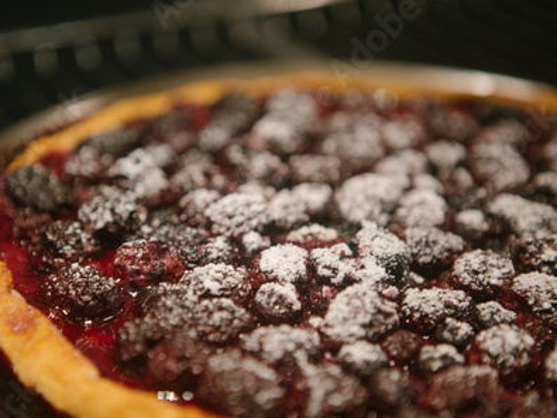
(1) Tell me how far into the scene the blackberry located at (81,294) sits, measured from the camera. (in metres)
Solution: 0.254 metres
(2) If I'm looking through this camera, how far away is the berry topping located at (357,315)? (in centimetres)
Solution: 24.6 centimetres
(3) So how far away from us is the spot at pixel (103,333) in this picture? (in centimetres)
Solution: 25.3 centimetres
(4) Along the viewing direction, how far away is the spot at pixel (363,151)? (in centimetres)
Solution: 31.1 centimetres
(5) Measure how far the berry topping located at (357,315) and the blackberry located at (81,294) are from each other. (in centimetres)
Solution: 7.1 centimetres
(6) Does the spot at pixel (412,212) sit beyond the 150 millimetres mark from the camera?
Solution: yes
